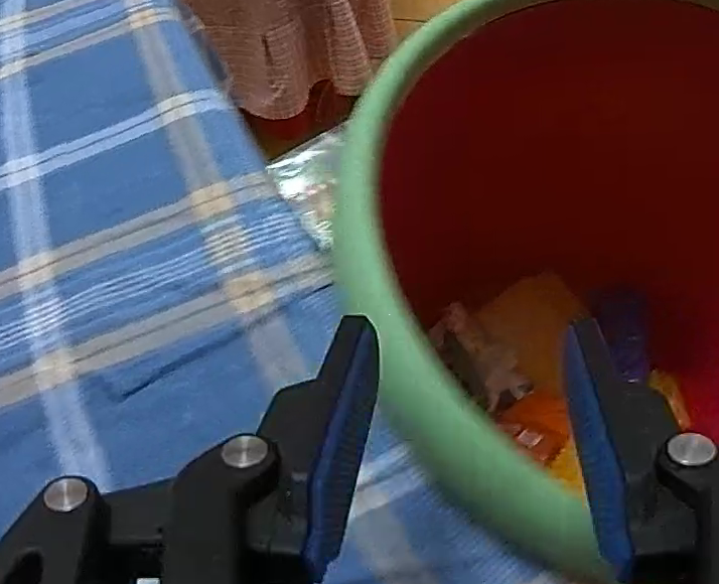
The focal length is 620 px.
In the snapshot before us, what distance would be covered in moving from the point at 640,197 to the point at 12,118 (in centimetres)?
32.5

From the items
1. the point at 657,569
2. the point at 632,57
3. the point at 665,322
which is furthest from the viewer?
the point at 665,322

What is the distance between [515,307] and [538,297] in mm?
19

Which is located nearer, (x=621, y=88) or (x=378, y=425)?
(x=378, y=425)

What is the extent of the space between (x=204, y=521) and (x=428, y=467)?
0.299 ft

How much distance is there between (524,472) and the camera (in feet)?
0.446

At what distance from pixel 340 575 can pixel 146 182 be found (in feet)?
0.466

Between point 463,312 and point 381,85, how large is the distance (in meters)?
0.219

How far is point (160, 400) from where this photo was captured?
0.171 meters

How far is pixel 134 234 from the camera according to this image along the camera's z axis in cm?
19.8

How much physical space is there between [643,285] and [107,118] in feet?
1.095

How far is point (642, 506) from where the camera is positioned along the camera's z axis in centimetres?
7.1

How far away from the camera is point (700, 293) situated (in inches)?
13.56

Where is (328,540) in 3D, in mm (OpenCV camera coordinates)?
(-5, 34, 79)

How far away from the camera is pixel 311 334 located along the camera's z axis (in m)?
0.180

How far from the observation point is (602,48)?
0.816ft

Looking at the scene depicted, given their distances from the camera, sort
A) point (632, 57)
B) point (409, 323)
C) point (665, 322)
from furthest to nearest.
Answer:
point (665, 322) > point (632, 57) > point (409, 323)

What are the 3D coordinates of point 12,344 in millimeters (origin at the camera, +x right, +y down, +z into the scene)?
(-113, 22, 178)

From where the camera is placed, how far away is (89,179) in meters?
0.209

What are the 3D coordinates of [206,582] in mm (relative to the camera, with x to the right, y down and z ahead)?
(-19, 34, 65)

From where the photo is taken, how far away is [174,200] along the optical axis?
204 mm

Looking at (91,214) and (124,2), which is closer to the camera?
(91,214)
